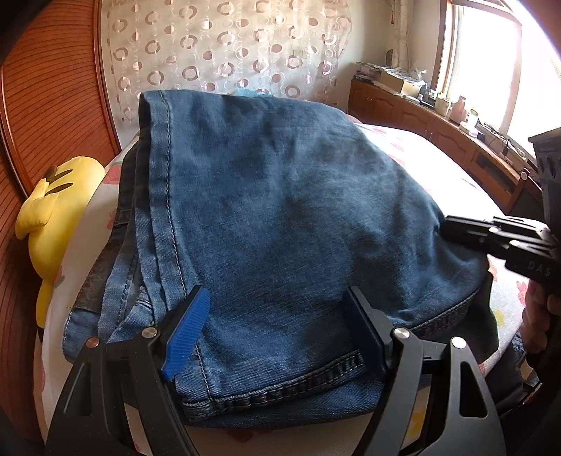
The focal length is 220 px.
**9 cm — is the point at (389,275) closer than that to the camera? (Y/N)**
N

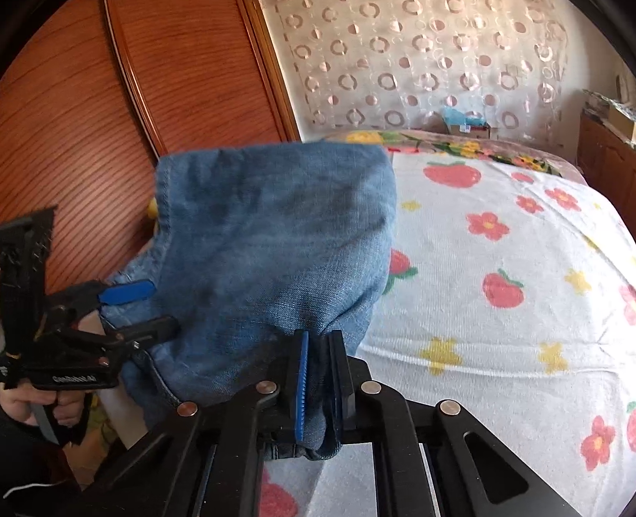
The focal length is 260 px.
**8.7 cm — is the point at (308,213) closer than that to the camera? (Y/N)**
N

